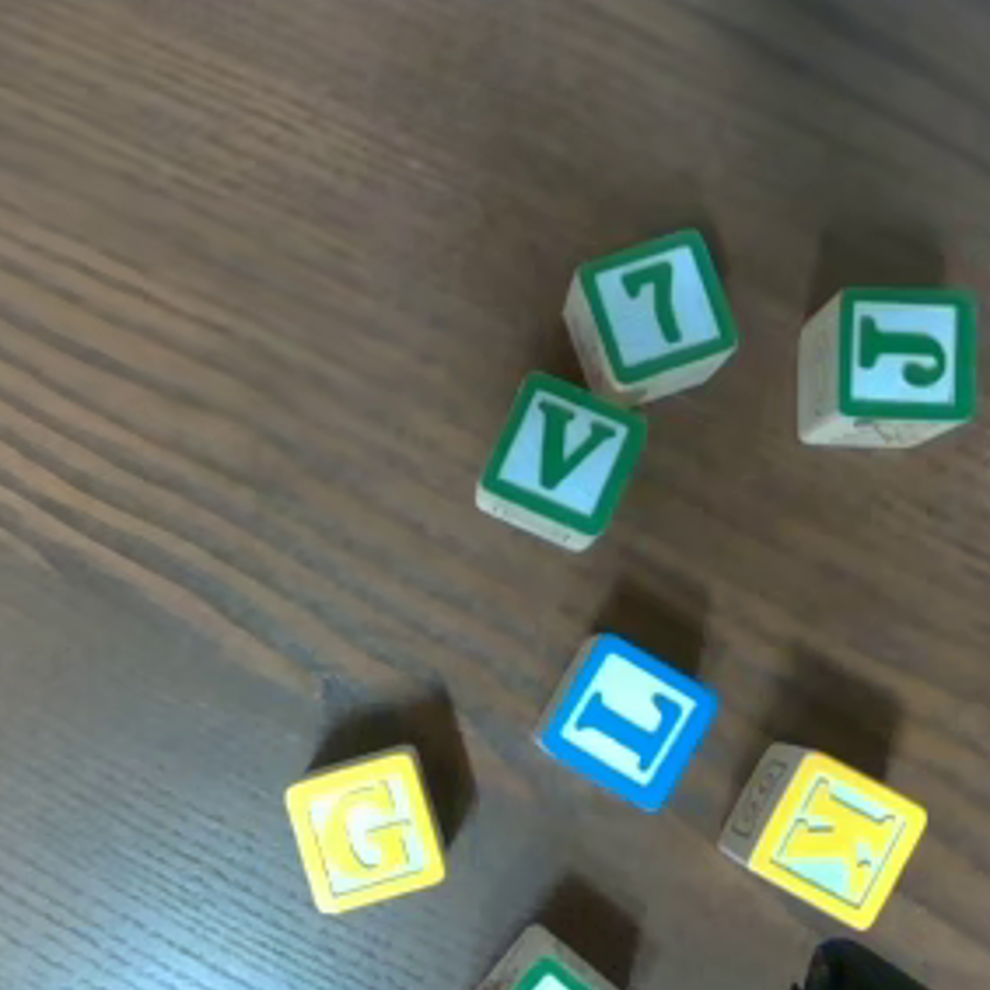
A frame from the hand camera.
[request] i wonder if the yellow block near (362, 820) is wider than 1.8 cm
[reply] Yes.
